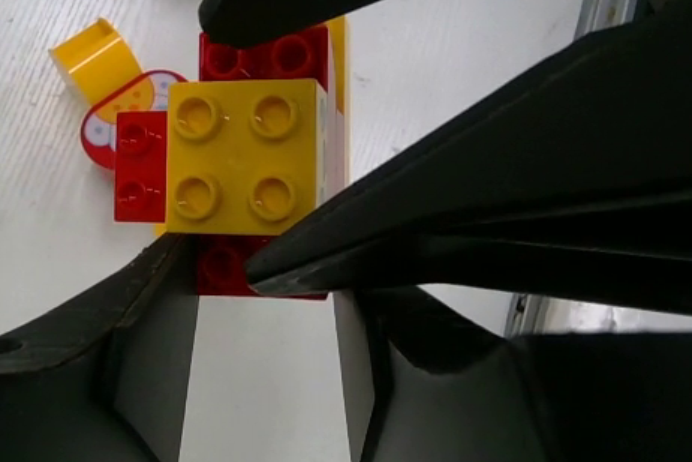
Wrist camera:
the yellow brick located at [246, 149] width - 3.2 centimetres.
